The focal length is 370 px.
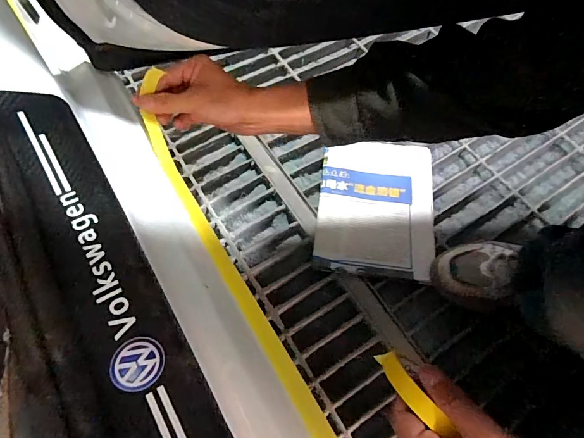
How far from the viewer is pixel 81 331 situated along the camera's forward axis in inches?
8.57

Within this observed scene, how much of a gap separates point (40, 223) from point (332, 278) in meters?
0.44

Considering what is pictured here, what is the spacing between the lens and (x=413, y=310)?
58.6 cm

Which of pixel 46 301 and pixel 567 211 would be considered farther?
pixel 567 211

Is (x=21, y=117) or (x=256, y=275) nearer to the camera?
(x=21, y=117)

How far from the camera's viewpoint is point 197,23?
254mm

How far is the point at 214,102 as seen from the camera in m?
0.38

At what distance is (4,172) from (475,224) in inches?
26.57

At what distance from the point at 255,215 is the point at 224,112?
310 millimetres

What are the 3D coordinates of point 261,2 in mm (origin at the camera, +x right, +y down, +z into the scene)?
(-20, -142, 240)

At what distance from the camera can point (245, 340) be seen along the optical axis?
275 mm

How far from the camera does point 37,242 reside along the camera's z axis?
0.24 metres

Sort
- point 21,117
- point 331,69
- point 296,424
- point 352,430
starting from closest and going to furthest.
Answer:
point 296,424 < point 21,117 < point 331,69 < point 352,430

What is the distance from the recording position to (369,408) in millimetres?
528

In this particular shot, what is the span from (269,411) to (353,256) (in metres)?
0.39

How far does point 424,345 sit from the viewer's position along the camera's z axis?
563 mm

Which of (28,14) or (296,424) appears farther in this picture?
(28,14)

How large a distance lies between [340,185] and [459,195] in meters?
0.24

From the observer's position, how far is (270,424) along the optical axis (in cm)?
24.1

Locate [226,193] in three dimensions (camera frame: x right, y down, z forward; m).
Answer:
(-0.121, -0.048, 0.681)

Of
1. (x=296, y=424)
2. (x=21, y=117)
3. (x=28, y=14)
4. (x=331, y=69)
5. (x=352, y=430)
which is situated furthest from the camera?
(x=352, y=430)

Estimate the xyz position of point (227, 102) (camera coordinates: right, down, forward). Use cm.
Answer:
(-6.8, -12.3, 38.5)
